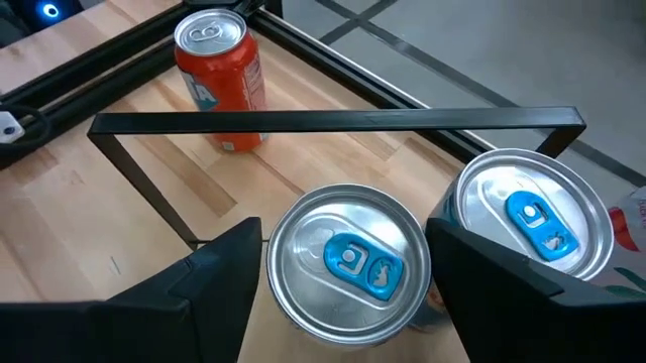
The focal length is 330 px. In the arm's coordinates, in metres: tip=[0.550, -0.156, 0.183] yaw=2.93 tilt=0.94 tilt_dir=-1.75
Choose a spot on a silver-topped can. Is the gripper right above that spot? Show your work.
Silver-topped can: pixel (347, 264)
Where the gripper would land: (352, 235)
Gap right in the picture ~ -0.003 m
Gap up in the picture ~ -0.012 m
Picture right, in the arm's axes = (cos(yaw), sin(yaw)) = (cos(2.93), sin(2.93)) = (-0.978, 0.210)
Picture up, in the arm's axes = (-sin(yaw), cos(yaw)) = (-0.210, -0.978)
Move = gap right * picture right + gap up * picture up = -0.003 * (-0.978, 0.210) + (-0.012) * (-0.210, -0.978) = (0.005, 0.011) m
Goal = tip + move = (0.550, -0.156) + (0.005, 0.011) = (0.555, -0.145) m
Distance to move = sqrt(0.005**2 + 0.011**2) = 0.012 m
Lined up (within 0.02 m)? 0.012 < 0.02, so yes
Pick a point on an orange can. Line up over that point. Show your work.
Orange can: pixel (223, 82)
Where the gripper would land: (352, 235)
Gap right in the picture ~ -0.091 m
Gap up in the picture ~ 0.161 m
Picture right, in the arm's axes = (cos(yaw), sin(yaw)) = (cos(2.93), sin(2.93)) = (-0.978, 0.210)
Picture up, in the arm's axes = (-sin(yaw), cos(yaw)) = (-0.210, -0.978)
Move = gap right * picture right + gap up * picture up = -0.091 * (-0.978, 0.210) + 0.161 * (-0.210, -0.978) = (0.055, -0.177) m
Goal = tip + move = (0.550, -0.156) + (0.055, -0.177) = (0.605, -0.333) m
Distance to move = sqrt(0.055**2 + (-0.177)**2) = 0.185 m
Lined up already (within 0.02 m)? 0.185 >= 0.02, so no
